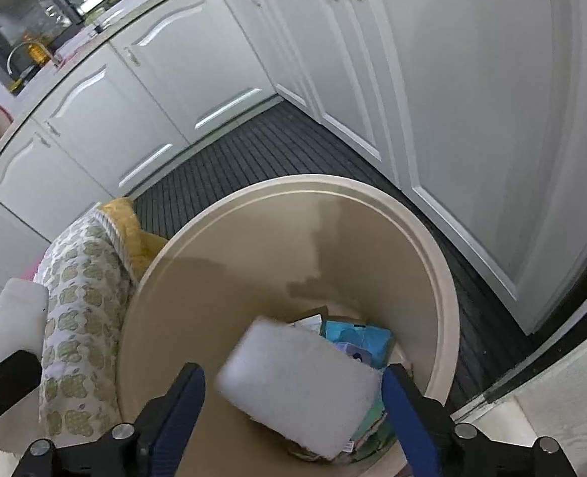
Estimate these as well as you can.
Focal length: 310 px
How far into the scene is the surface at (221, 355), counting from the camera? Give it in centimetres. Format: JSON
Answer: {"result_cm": 33.6}
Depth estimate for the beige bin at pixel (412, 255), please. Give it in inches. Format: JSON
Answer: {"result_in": 8.2}
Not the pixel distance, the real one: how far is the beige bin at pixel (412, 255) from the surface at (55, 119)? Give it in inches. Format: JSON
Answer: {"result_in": 57.8}
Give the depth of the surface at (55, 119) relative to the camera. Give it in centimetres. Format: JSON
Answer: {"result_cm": 98.6}
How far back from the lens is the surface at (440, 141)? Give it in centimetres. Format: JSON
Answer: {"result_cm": 45.8}
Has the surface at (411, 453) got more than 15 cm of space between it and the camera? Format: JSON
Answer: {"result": false}
